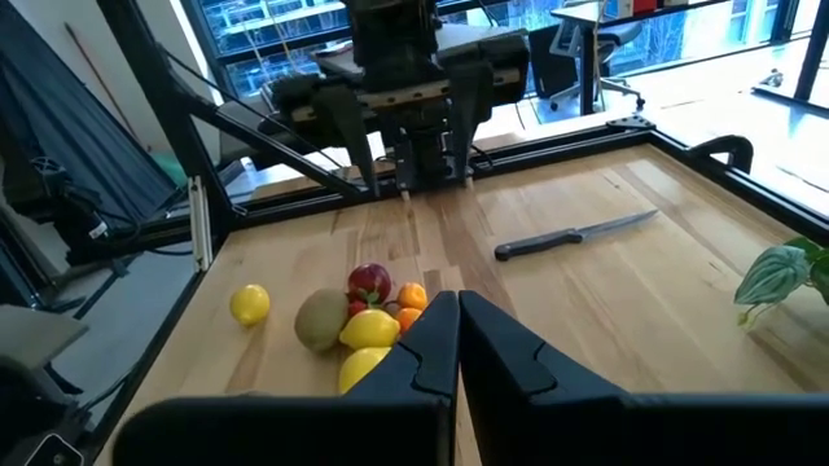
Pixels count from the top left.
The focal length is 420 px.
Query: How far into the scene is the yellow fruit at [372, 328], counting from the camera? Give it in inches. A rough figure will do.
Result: About 16 in.
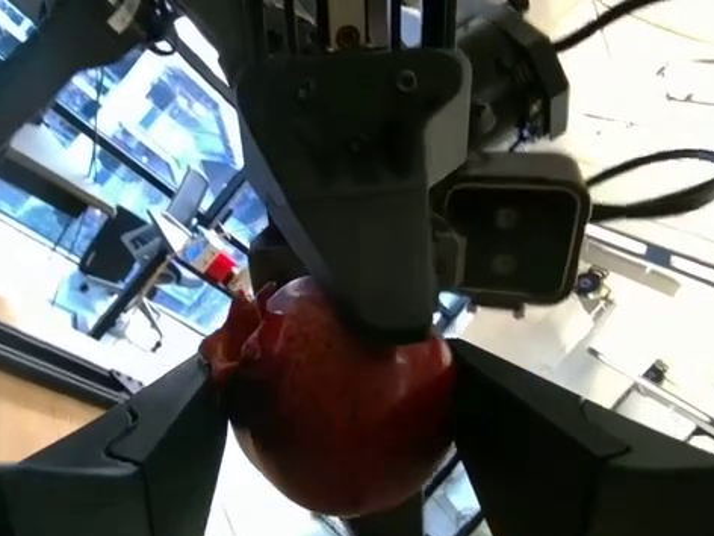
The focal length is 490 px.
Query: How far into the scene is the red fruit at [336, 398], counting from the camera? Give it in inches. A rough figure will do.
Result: About 3 in.
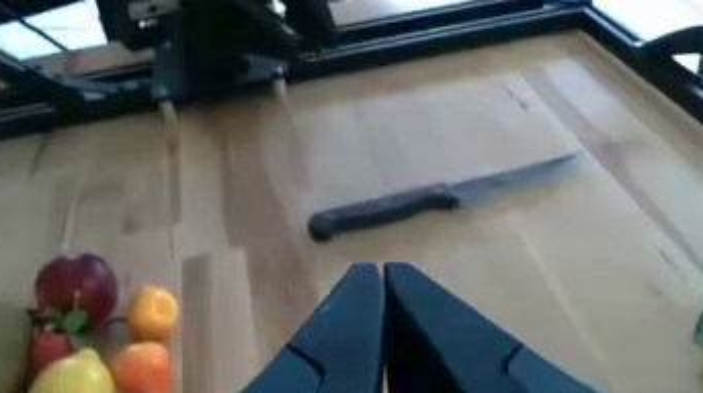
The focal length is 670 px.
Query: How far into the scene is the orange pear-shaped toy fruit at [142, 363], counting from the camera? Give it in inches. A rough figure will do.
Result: About 14 in.
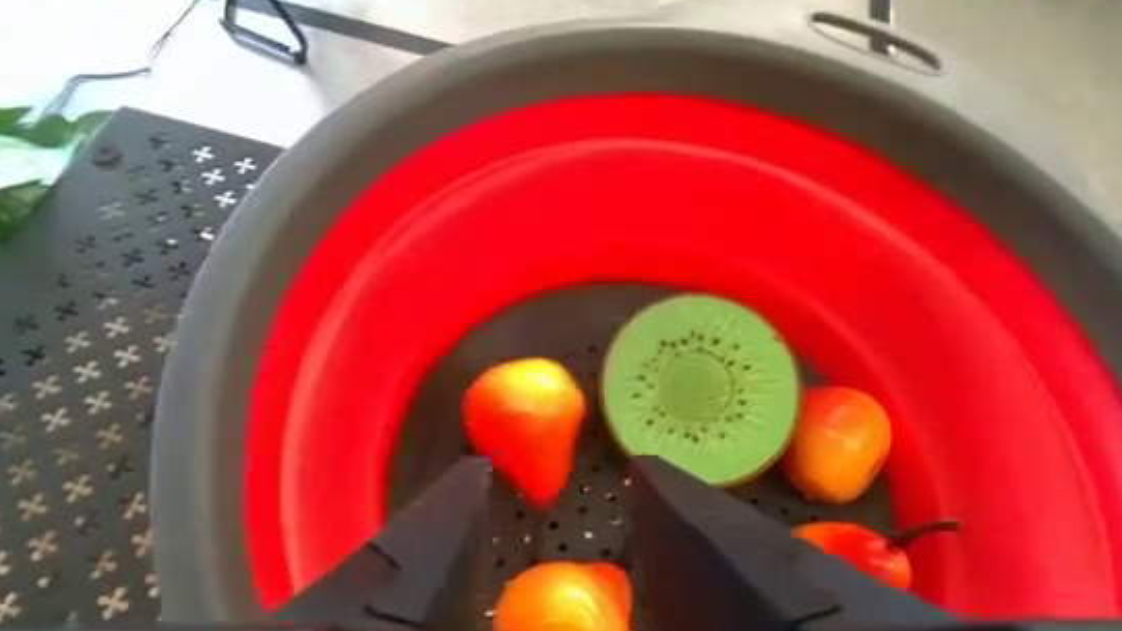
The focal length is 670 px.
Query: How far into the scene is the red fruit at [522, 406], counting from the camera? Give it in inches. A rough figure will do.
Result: About 6 in.
